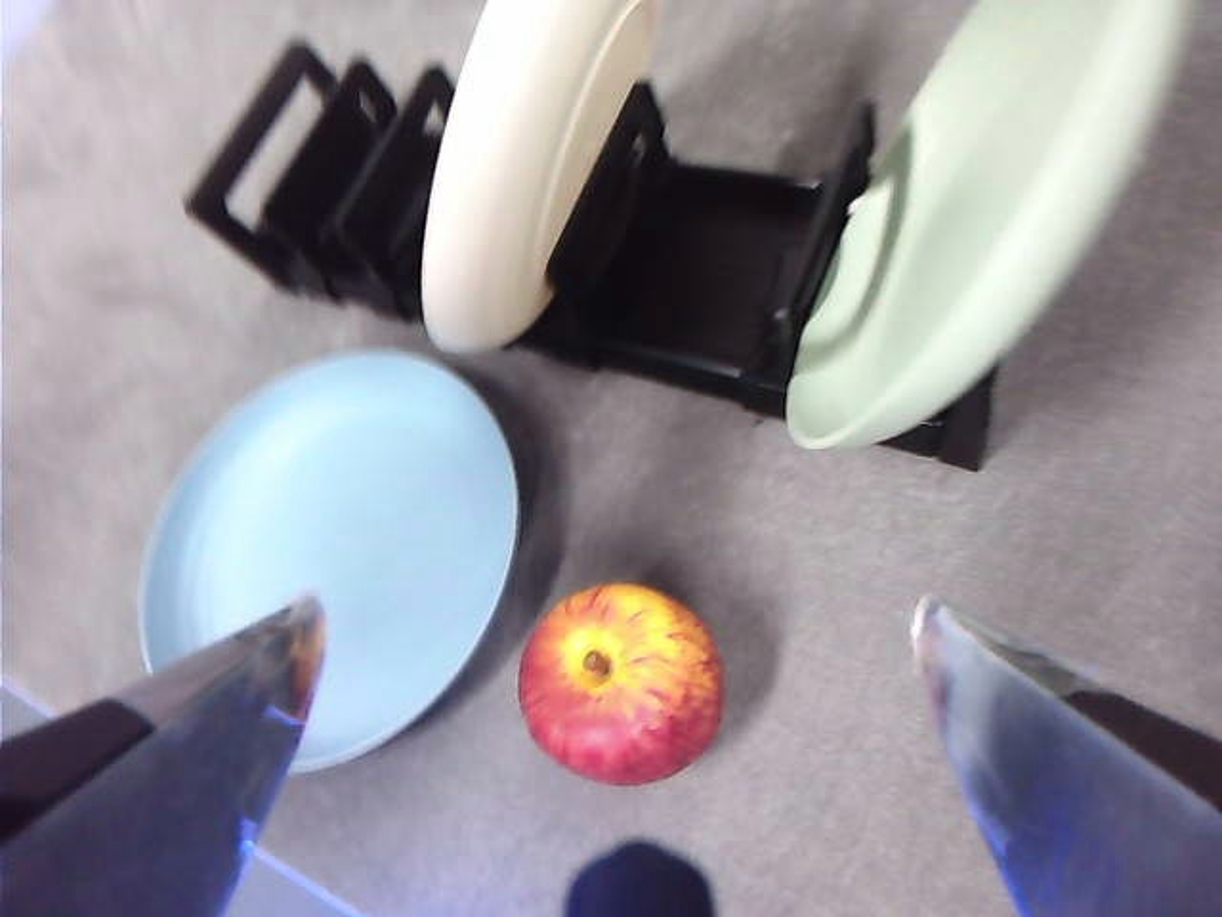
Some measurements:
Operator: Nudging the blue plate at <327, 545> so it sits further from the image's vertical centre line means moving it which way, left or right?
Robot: left
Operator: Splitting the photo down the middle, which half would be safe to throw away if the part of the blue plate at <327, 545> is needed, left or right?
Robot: right
